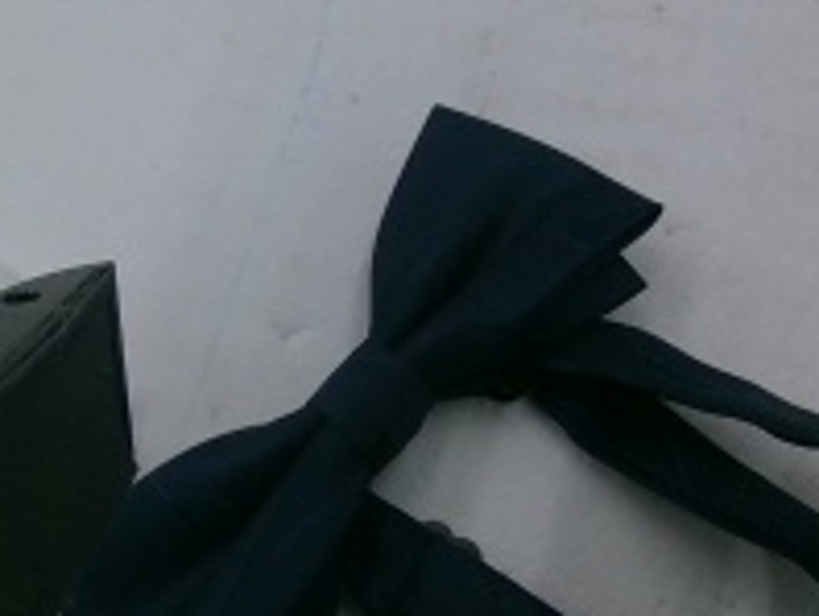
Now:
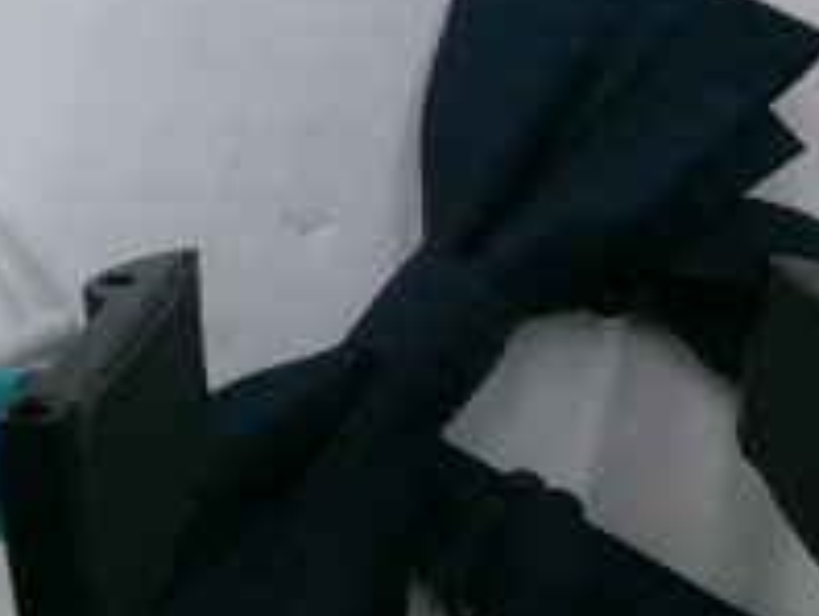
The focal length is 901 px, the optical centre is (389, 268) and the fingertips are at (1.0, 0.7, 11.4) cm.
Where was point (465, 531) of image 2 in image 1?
[387, 564]
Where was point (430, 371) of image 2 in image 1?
[366, 428]
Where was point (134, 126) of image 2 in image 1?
[165, 252]
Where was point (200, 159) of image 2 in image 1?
[211, 278]
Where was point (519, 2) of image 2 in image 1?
[446, 173]
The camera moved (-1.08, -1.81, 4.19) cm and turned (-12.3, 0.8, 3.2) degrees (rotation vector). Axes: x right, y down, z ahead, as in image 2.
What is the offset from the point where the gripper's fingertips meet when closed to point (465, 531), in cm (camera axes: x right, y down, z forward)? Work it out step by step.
Same point in image 1: (387, 564)
Lens distortion: small
Without the rotation = (387, 564) rotated by (12.3, -0.8, -3.2) degrees = (385, 361)
Shift in y = 361 - 531 = -170 px
Pixels from centre = 361 - 268 = 93 px
Depth = (focal length * move down - pixels from centre * move ahead) / shift = (901 * (-1.81) - 93 * 4.19) / (-170) = (-1630.81 - 389.67) / (-170) = -2020.48 / (-170) = 11.9 cm
Right of the camera = (x - centre x) * depth / focal length = (465 - 389) * 11.9 / 901 = 1.0 cm
Down from the camera = (y - centre y) * depth / focal length = (531 - 268) * 11.9 / 901 = 3.5 cm
Offset = (right, down, depth) - fingertips = (1.0, 3.5, 11.9) - (1.0, 0.7, 11.4) = (0.0, 2.8, 0.5) cm
Would closing now pinch that exact spot? no
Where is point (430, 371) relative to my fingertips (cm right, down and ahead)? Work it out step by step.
Same point in image 1: (366, 428)
Lens distortion: small
Without the rotation = (366, 428) rotated by (12.3, -0.8, -3.2) degrees = (357, 234)
Shift in y = 234 - 371 = -137 px
Pixels from centre = 234 - 268 = -34 px
Depth = (focal length * move down - pixels from centre * move ahead) / shift = (901 * (-1.81) - (-34) * 4.19) / (-137) = (-1630.81 - (-142.46)) / (-137) = -1488.35 / (-137) = 10.9 cm
Right of the camera = (x - centre x) * depth / focal length = (430 - 389) * 10.9 / 901 = 0.5 cm
Down from the camera = (y - centre y) * depth / focal length = (371 - 268) * 10.9 / 901 = 1.2 cm
Offset = (right, down, depth) - fingertips = (0.5, 1.2, 10.9) - (1.0, 0.7, 11.4) = (-0.5, 0.5, -0.5) cm
Would closing now pinch that exact spot? yes
